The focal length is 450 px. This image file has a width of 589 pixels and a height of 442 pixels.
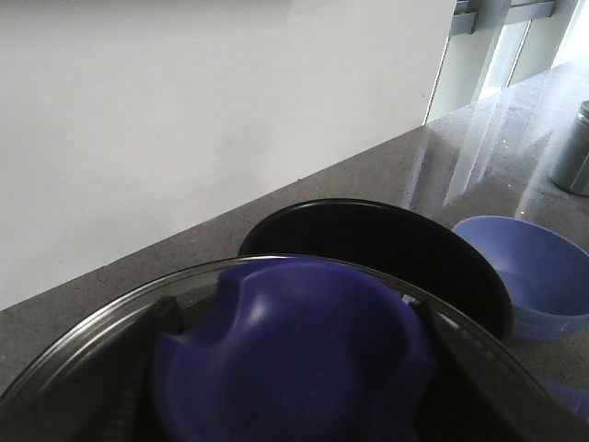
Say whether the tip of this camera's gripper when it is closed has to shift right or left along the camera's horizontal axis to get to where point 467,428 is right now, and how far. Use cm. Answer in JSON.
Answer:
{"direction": "right", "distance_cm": 3.0}

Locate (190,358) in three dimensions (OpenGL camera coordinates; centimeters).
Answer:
(-2.0, -2.9, -8.5)

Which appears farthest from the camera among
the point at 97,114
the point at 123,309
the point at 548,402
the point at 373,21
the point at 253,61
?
the point at 373,21

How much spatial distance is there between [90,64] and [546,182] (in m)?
0.67

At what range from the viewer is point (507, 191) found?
69.1 cm

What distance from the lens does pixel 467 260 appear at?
320 millimetres

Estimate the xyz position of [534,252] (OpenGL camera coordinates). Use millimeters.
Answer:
(258, -54, -494)

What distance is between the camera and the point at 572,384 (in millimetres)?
405

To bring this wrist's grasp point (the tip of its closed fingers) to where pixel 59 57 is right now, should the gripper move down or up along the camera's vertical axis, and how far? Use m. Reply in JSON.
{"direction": "up", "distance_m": 0.141}

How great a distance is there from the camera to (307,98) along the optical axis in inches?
22.84

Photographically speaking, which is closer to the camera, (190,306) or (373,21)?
(190,306)

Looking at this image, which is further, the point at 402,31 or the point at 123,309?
the point at 402,31

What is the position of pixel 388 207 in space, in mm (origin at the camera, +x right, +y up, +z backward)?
(74, -4, -356)

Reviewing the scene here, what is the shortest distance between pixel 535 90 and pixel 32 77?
3.677 ft

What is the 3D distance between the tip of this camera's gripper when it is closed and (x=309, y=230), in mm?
240

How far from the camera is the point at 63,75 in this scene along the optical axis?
35.1 cm

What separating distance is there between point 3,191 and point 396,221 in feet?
1.01

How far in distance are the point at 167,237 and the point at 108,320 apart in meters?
0.36

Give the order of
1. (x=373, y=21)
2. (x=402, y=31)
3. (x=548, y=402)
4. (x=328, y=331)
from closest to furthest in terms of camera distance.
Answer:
(x=548, y=402) < (x=328, y=331) < (x=373, y=21) < (x=402, y=31)

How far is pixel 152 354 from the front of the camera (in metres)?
0.09

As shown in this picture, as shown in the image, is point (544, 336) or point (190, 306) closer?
point (190, 306)

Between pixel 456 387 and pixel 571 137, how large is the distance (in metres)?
0.73

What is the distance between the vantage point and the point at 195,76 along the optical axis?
43.9cm

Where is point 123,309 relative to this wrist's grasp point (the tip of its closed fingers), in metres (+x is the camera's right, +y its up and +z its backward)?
(-0.063, -0.007, -0.053)

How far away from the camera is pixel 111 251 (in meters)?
0.47

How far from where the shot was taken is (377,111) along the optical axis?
729 mm
